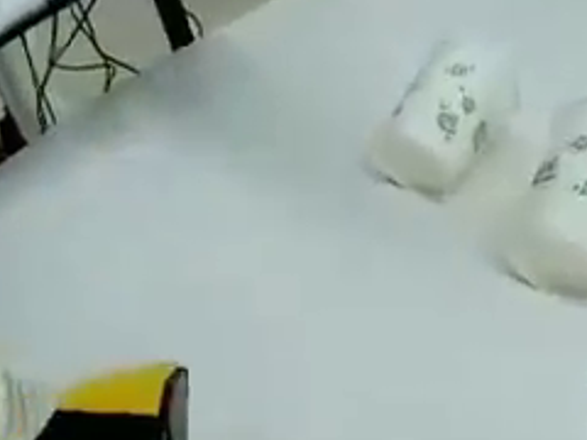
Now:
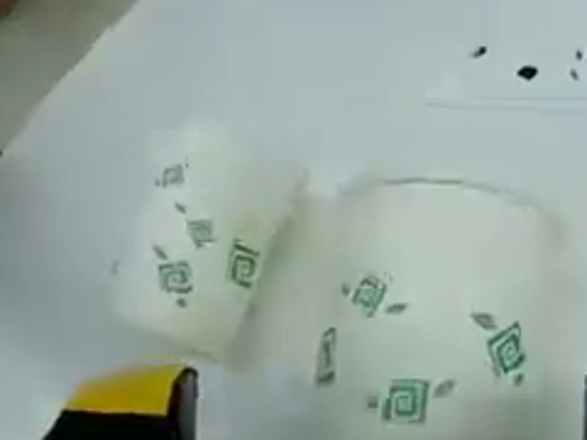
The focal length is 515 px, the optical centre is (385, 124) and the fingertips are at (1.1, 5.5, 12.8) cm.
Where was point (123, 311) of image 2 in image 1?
[407, 131]
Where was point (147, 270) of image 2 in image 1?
[432, 112]
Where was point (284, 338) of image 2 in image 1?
[483, 194]
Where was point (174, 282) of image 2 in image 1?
[447, 125]
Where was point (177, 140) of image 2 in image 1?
[462, 51]
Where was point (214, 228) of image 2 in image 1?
[475, 107]
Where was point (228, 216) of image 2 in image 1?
[483, 104]
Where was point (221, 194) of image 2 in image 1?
[485, 89]
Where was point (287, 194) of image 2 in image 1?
[509, 111]
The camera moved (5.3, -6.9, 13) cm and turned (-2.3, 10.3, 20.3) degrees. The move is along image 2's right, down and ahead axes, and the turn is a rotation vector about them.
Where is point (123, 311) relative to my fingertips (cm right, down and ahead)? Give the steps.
In image 1: (407, 131)
Lens distortion: too large to triangulate
Depth ≈ 16.3 cm
Right of the camera ≈ -9.6 cm
Down from the camera ≈ 6.9 cm
Offset = (right, down, depth) - fingertips = (-9.6, 6.9, 16.3) - (1.1, 5.5, 12.8) = (-10.7, 1.4, 3.5) cm
If I closed now, would that point be between the fingertips? no
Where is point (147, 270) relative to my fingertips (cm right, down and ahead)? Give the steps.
In image 1: (432, 112)
Lens distortion: too large to triangulate
Depth ≈ 16.5 cm
Right of the camera ≈ -8.5 cm
Down from the camera ≈ 5.2 cm
Offset = (right, down, depth) - fingertips = (-8.5, 5.2, 16.5) - (1.1, 5.5, 12.8) = (-9.6, -0.3, 3.7) cm
If I closed now, would that point be between the fingertips? no
